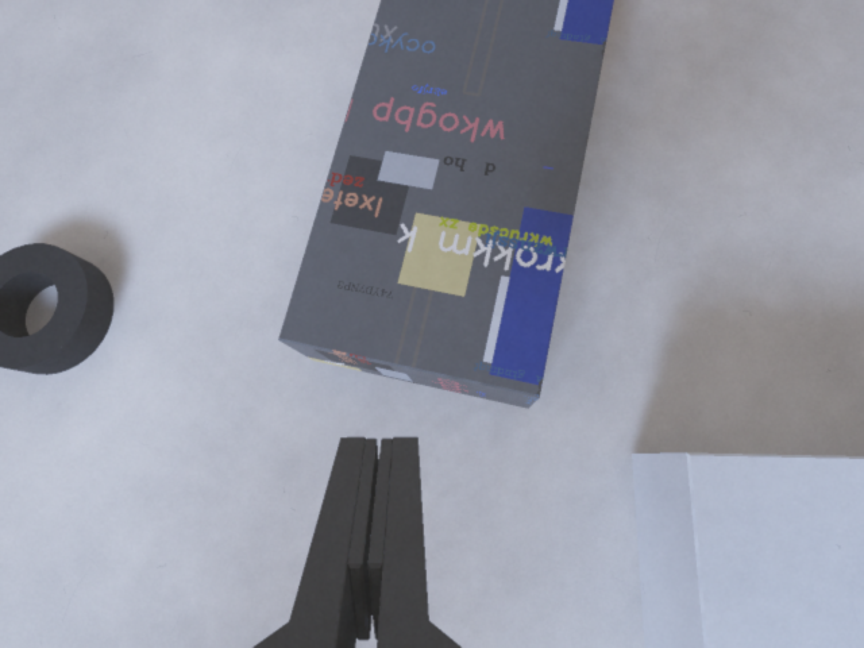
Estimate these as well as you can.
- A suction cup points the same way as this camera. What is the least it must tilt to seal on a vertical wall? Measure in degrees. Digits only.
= 75
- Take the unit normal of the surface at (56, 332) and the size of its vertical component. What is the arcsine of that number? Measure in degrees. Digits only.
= 90
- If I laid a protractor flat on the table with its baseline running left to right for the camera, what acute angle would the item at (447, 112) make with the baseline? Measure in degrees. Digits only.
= 77
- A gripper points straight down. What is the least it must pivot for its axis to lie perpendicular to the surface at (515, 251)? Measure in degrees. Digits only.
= 0
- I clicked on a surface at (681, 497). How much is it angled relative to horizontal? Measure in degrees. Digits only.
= 90
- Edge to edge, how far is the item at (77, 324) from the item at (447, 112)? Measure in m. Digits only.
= 0.11
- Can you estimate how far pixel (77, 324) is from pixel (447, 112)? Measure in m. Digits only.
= 0.19
